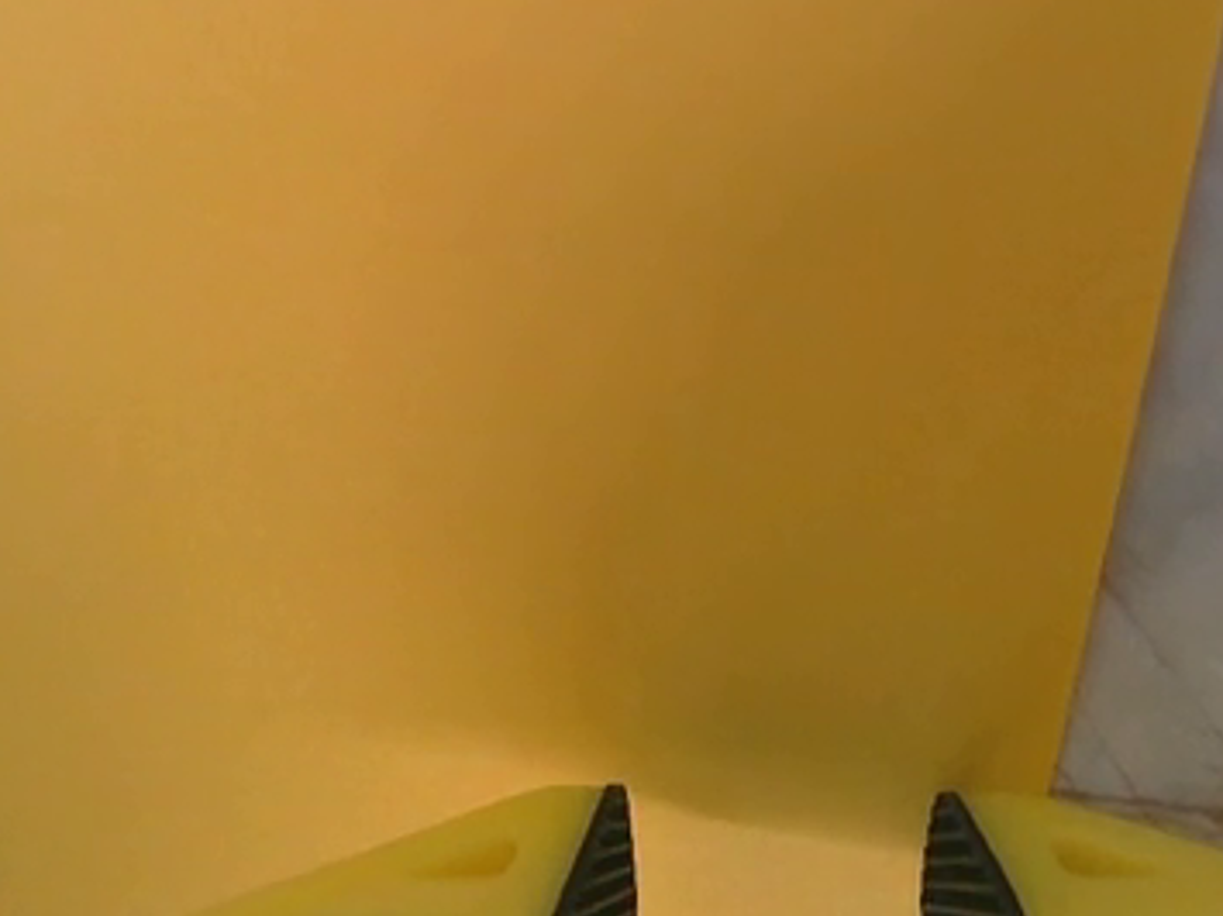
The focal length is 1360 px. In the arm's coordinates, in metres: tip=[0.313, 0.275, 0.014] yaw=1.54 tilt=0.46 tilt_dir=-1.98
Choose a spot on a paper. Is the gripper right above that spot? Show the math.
Paper: at (501, 146)
Where the gripper would land: (802, 831)
Error right in the picture ≈ -0.019 m
Error up in the picture ≈ 0.047 m
Picture right, in the arm's axes = (cos(yaw), sin(yaw)) = (cos(1.54), sin(1.54)) = (0.031, 1.000)
Picture up, in the arm's axes = (-sin(yaw), cos(yaw)) = (-1.000, 0.031)
Move = error right × picture right + error up × picture up = -0.019 × (0.031, 1.000) + 0.047 × (-1.000, 0.031) = (-0.048, -0.018) m
Target = tip + move = (0.313, 0.275) + (-0.048, -0.018) = (0.265, 0.257) m
Length of the move = √((-0.048)² + (-0.018)²) = 0.051 m
Lined up (within 0.02 m)? 0.051 ≥ 0.02, so no
